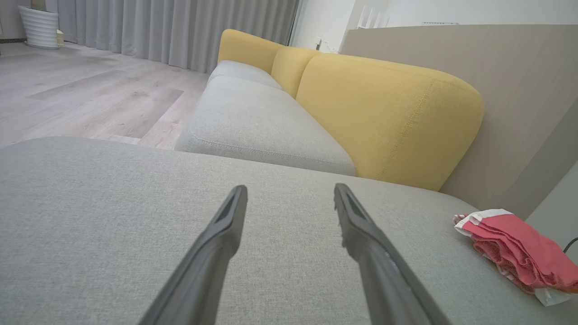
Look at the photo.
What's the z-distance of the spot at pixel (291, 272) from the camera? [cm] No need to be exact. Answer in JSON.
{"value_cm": 24}

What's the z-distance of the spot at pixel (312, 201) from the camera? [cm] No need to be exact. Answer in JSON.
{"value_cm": 37}

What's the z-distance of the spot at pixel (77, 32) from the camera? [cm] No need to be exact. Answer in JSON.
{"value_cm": 274}

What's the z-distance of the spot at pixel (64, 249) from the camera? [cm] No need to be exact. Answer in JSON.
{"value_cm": 19}

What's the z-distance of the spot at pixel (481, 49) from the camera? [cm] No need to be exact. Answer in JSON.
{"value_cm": 75}

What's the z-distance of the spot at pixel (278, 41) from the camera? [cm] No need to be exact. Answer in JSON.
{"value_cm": 338}

